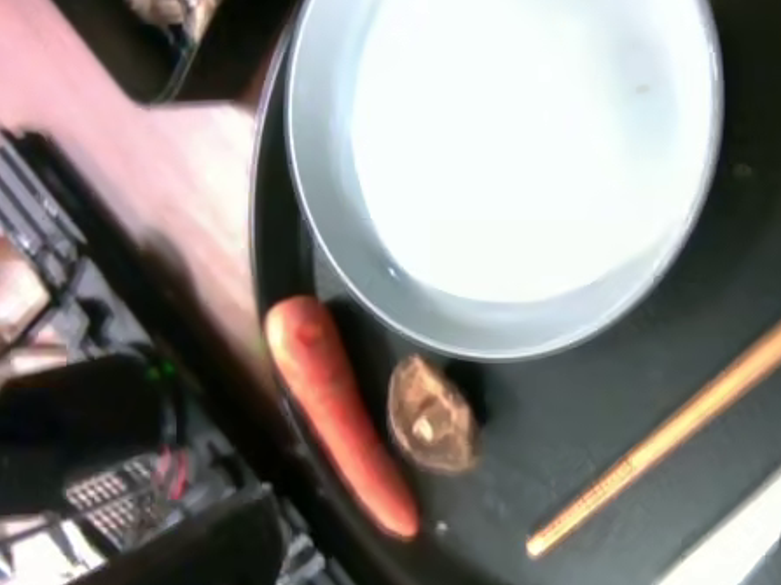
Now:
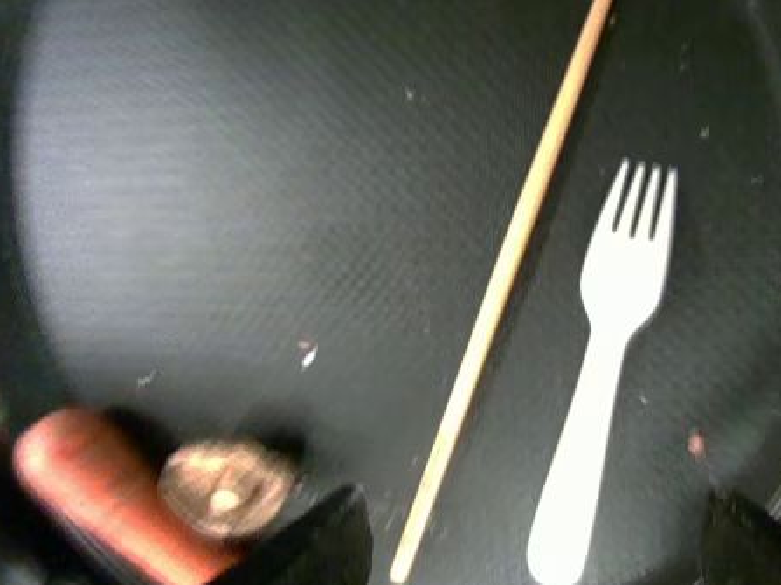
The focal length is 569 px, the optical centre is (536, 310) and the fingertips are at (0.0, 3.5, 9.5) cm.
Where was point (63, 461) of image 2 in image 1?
[300, 345]
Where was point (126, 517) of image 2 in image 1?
[332, 408]
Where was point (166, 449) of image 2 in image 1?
[380, 362]
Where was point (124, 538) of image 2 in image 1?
[323, 423]
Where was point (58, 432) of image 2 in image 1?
[300, 317]
